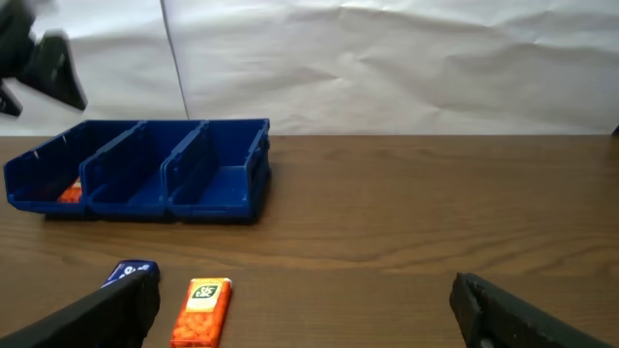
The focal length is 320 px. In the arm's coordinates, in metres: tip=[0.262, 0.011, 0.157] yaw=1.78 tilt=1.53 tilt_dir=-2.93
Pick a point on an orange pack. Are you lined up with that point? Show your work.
Orange pack: at (201, 299)
Spot straight below the gripper: below the picture
Gap right in the picture ~ -0.101 m
Gap up in the picture ~ 0.109 m
Picture right, in the arm's axes = (cos(yaw), sin(yaw)) = (cos(1.78), sin(1.78)) = (-0.208, 0.978)
Picture up, in the arm's axes = (-sin(yaw), cos(yaw)) = (-0.978, -0.208)
Move = gap right * picture right + gap up * picture up = -0.101 * (-0.208, 0.978) + 0.109 * (-0.978, -0.208) = (-0.086, -0.121) m
Target = tip + move = (0.262, 0.011) + (-0.086, -0.121) = (0.176, -0.110) m
Distance to move = sqrt((-0.086)**2 + (-0.121)**2) = 0.148 m
Lined up (within 0.02 m)? 0.148 >= 0.02, so no
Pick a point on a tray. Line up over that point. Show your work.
Tray: at (217, 188)
Spot straight below the gripper: below the picture
Gap right in the picture ~ -0.143 m
Gap up in the picture ~ 0.306 m
Picture right, in the arm's axes = (cos(yaw), sin(yaw)) = (cos(1.78), sin(1.78)) = (-0.208, 0.978)
Picture up, in the arm's axes = (-sin(yaw), cos(yaw)) = (-0.978, -0.208)
Move = gap right * picture right + gap up * picture up = -0.143 * (-0.208, 0.978) + 0.306 * (-0.978, -0.208) = (-0.270, -0.204) m
Target = tip + move = (0.262, 0.011) + (-0.270, -0.204) = (-0.008, -0.193) m
Distance to move = sqrt((-0.270)**2 + (-0.204)**2) = 0.338 m
Lined up before moving (within 0.02 m)? 0.338 >= 0.02, so no
